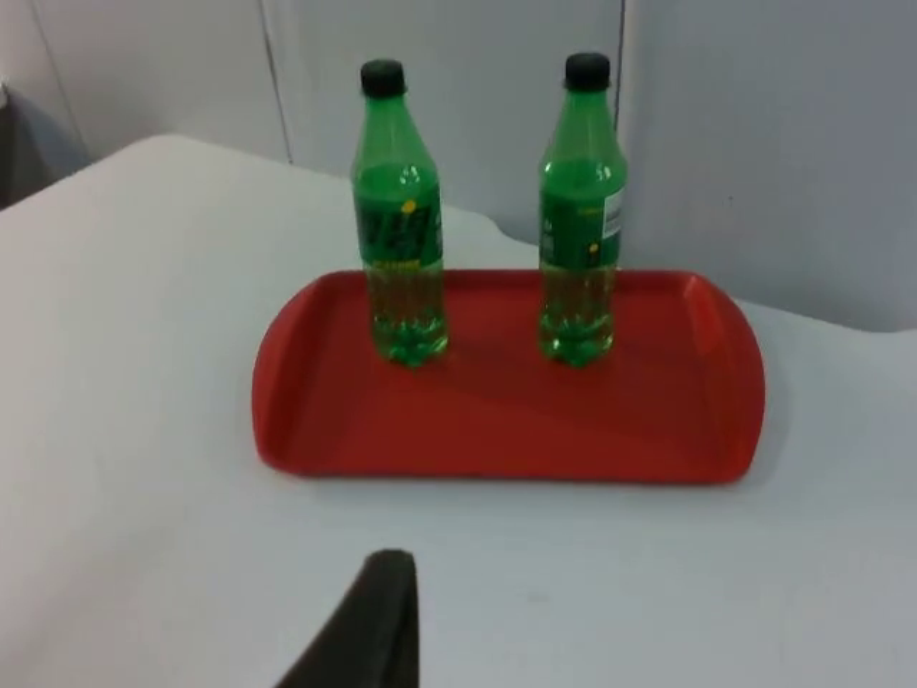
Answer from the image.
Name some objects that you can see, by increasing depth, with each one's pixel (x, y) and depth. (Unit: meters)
green plastic bottle: [583, 178]; 0.599 m
green plastic bottle: [396, 184]; 0.613 m
red tray: [678, 396]; 0.668 m

